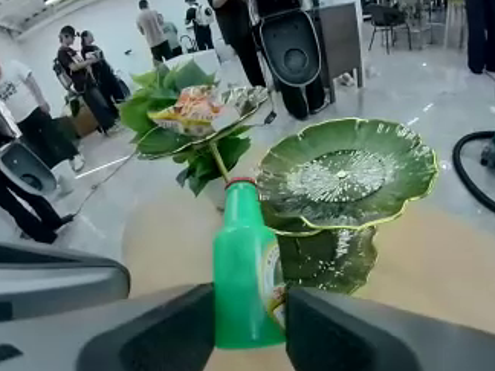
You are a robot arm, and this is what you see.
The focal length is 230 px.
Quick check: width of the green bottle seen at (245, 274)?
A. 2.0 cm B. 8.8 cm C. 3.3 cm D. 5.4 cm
C
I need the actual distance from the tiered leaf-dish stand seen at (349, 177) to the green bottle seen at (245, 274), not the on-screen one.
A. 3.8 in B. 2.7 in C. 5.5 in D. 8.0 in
D
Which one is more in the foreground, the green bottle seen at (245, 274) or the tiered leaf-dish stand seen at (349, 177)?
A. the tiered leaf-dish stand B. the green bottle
B
